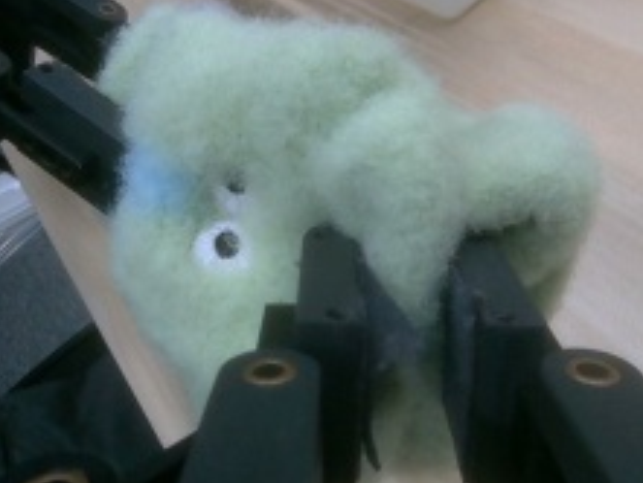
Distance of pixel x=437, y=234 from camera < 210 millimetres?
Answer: Yep
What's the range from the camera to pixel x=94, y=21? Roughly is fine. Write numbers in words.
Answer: One hundred sixty-three millimetres
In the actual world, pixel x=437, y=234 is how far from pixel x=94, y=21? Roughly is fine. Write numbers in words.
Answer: One hundred twenty-one millimetres
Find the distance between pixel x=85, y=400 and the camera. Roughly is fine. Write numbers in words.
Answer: Three hundred forty-five millimetres
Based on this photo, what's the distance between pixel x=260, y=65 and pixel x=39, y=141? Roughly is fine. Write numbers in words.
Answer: Seventy millimetres
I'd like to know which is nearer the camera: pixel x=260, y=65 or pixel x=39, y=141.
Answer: Pixel x=260, y=65
